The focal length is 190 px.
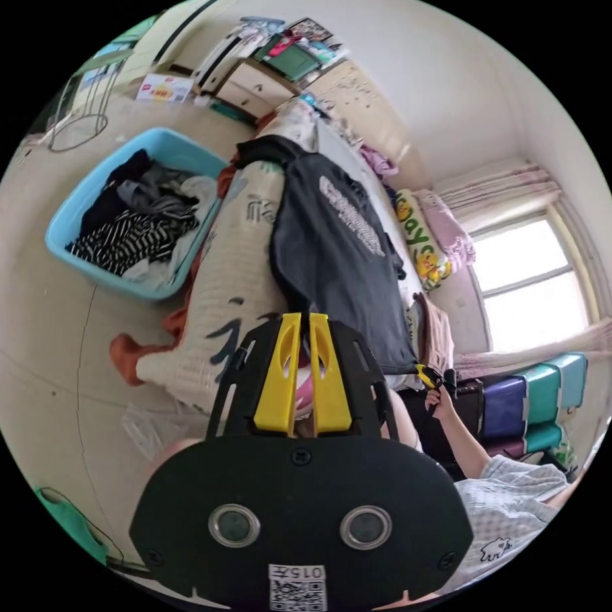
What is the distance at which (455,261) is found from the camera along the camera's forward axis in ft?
4.117

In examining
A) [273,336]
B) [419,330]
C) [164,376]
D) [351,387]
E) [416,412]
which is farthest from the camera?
[416,412]

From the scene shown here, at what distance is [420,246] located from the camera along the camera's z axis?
129.9cm

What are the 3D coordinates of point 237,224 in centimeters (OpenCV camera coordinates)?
(-10.3, -12.4, 25.5)

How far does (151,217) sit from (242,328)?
1.516 ft

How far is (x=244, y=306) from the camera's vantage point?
0.209 m

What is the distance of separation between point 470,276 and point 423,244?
742mm

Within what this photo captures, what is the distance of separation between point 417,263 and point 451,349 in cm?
75.1

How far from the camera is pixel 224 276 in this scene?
0.717ft

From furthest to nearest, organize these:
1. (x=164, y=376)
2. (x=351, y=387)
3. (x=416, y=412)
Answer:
(x=416, y=412), (x=164, y=376), (x=351, y=387)

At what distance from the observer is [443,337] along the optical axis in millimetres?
747

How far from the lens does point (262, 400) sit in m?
0.067

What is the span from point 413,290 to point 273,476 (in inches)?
45.09

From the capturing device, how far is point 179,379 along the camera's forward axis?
0.163 meters

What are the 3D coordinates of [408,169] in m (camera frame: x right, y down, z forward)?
(1.234, -1.647, 1.673)

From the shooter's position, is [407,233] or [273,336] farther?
[407,233]

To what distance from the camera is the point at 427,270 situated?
4.327ft

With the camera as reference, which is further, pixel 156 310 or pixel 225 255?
pixel 156 310

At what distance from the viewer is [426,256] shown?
1261 mm

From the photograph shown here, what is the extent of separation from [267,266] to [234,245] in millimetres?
56

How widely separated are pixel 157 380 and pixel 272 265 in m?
0.206

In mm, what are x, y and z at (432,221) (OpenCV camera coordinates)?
(1067, -722, 1259)
